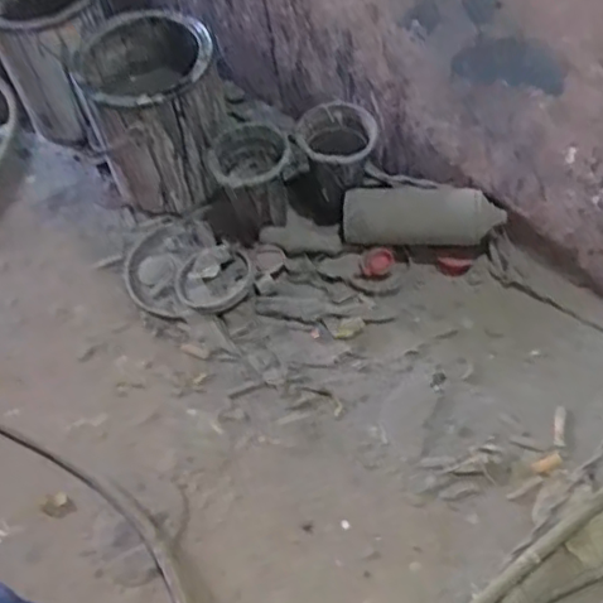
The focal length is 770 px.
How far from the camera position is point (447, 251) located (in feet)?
3.14

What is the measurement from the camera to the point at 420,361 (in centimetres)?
89.3

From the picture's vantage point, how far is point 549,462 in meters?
0.82

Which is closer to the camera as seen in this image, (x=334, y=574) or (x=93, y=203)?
(x=334, y=574)

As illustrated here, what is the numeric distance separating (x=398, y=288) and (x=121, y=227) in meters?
0.38

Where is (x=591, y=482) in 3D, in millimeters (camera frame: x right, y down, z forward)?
(299, 187, 783)

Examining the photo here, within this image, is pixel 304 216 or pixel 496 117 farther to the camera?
pixel 304 216

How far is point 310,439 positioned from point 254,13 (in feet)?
1.83

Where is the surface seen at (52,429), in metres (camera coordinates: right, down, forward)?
(-0.283, 0.145, 0.870)

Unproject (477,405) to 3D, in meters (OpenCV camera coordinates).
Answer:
(0.198, 0.117, 0.857)

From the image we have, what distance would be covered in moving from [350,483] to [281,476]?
0.242 ft

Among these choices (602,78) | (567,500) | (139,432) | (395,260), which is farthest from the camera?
(395,260)

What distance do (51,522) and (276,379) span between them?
291mm

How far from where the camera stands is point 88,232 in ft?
3.35

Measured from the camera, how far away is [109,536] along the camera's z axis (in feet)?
2.61

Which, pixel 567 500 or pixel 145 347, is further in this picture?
pixel 145 347

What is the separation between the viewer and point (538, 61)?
0.74 metres

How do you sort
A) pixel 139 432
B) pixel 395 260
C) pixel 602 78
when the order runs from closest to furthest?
pixel 602 78, pixel 139 432, pixel 395 260

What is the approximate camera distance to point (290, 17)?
1.00 metres

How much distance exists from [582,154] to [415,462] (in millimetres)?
364

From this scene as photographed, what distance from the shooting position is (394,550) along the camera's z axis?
77.5 cm

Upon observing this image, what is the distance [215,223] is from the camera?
101.9cm

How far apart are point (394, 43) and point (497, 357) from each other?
37.6cm
